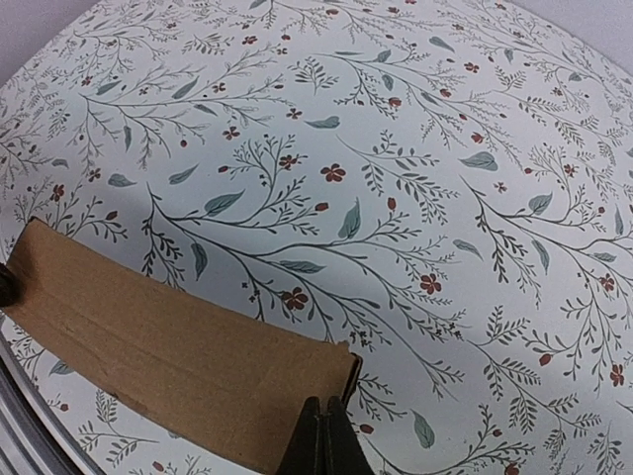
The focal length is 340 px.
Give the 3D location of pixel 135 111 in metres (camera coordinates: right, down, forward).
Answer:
(-0.178, -0.122, 0.283)

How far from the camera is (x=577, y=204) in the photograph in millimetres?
231

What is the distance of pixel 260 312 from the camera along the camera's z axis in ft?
0.68

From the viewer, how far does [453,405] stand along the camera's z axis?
179 mm

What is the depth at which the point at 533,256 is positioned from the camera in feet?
0.70

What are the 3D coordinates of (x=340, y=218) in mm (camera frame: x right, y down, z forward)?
(16, -12, 231)

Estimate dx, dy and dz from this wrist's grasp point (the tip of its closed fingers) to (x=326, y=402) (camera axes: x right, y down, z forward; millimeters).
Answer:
(2, 1, 6)

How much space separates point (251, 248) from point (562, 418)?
251 mm

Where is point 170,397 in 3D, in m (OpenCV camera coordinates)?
(-0.052, 0.057, 0.102)

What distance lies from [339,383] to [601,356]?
0.742 feet

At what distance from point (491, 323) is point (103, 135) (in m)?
0.37

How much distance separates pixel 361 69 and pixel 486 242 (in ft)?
0.63

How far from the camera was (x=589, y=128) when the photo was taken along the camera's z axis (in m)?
0.27

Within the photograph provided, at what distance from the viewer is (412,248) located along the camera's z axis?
0.723 ft

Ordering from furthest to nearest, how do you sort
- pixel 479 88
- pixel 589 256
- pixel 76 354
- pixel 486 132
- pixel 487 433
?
pixel 479 88
pixel 486 132
pixel 589 256
pixel 487 433
pixel 76 354

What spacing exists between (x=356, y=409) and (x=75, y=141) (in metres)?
0.35

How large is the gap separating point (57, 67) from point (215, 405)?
0.50 metres

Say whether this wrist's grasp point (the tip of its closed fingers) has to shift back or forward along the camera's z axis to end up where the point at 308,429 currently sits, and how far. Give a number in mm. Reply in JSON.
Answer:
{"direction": "back", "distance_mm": 21}

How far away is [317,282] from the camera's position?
0.21 m

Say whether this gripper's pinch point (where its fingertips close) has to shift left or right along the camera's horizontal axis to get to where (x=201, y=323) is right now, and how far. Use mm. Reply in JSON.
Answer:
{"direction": "left", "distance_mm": 43}

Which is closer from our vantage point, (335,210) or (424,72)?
(335,210)

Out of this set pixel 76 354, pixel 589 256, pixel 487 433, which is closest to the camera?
pixel 76 354

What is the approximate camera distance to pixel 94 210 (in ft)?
0.79

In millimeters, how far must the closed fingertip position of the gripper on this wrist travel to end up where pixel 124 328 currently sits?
80

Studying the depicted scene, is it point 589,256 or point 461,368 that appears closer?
point 461,368

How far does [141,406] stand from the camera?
100 mm

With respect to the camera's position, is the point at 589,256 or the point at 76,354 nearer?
the point at 76,354
